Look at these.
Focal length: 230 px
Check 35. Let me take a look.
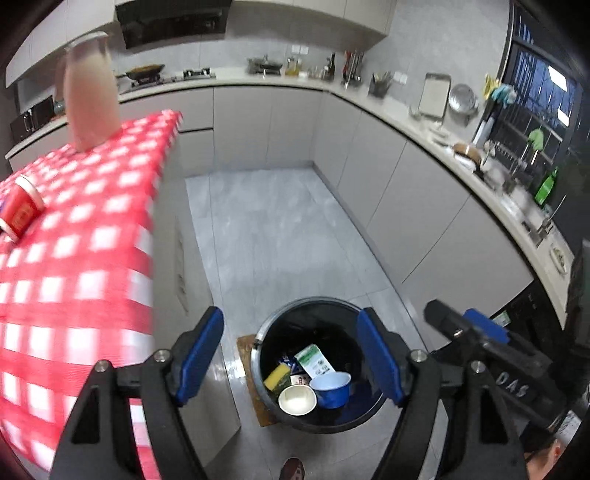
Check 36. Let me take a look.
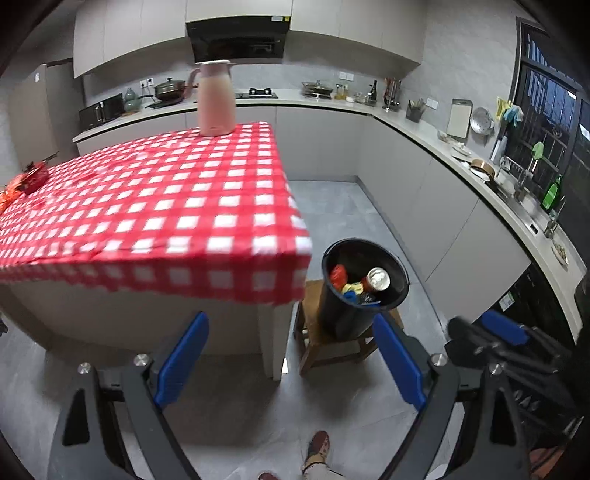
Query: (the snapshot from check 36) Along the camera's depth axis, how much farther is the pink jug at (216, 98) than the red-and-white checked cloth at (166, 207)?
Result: Approximately 0.180 m
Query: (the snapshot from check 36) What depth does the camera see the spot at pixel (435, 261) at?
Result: Approximately 1.194 m
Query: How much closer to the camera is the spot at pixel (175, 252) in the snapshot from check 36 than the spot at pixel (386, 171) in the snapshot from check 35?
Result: 0.823 m
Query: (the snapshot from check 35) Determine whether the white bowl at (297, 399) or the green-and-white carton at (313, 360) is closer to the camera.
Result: The white bowl
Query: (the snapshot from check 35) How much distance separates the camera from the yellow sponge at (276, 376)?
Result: Approximately 0.409 m
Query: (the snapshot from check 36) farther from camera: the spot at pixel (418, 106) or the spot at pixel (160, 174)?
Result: The spot at pixel (418, 106)
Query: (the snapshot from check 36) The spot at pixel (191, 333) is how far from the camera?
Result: Approximately 0.098 m
